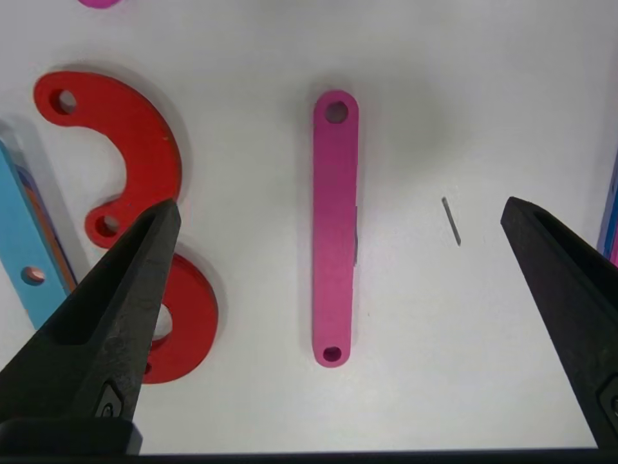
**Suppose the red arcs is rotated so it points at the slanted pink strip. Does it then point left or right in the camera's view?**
right

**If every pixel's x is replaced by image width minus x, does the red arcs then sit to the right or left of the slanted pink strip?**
right

